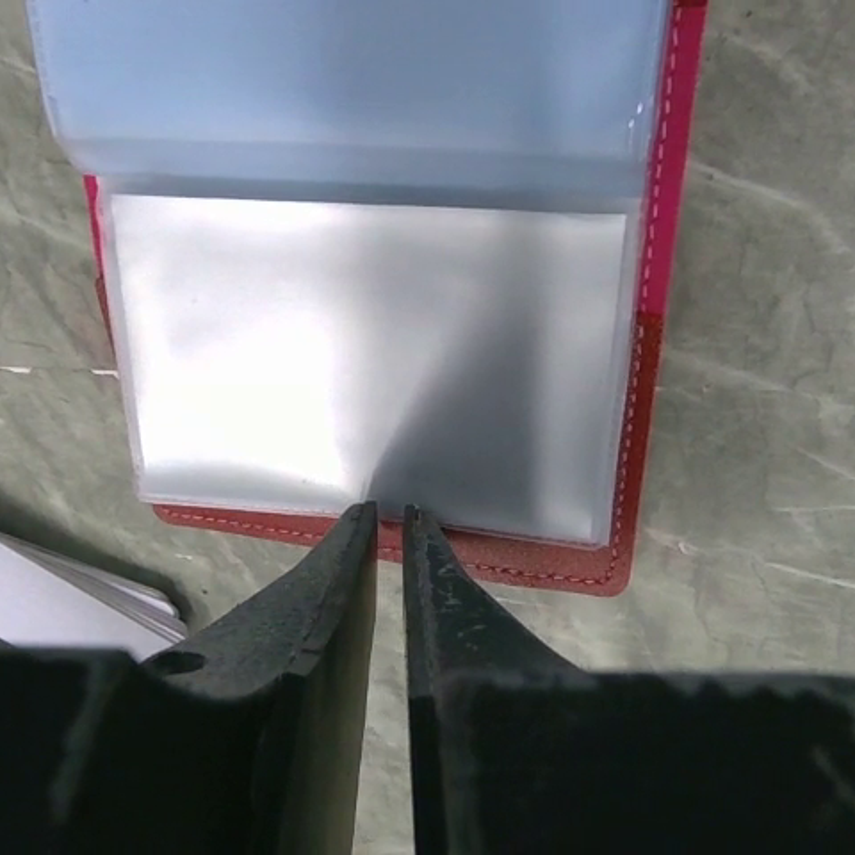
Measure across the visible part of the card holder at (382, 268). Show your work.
Actual size ≈ 9.8 cm
Edge pixels: (100, 297), (667, 297)
Apparent size = 667 − 100 = 567 px
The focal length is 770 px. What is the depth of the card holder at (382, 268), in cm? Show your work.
Depth = focal length × actual size ÷ apparent size = 770 × 9.8 ÷ 567 = 13.3 cm
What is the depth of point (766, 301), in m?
0.123
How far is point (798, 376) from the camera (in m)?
0.127
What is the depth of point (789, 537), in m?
0.142
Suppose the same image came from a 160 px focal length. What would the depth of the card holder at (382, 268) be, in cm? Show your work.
Depth = focal length × actual size ÷ apparent size = 160 × 9.8 ÷ 567 = 2.8 cm
